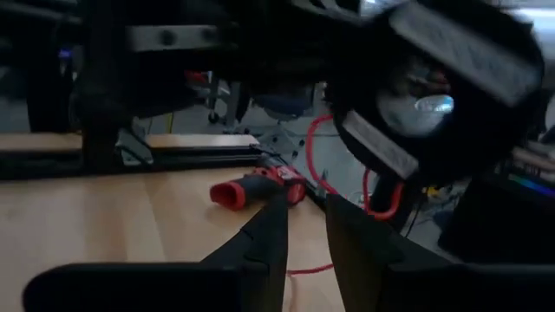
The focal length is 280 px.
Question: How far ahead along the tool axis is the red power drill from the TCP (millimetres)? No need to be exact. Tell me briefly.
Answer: That'd be 383 millimeters.

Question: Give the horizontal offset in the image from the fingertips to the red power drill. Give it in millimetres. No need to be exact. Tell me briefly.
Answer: Probably 22 millimeters left.

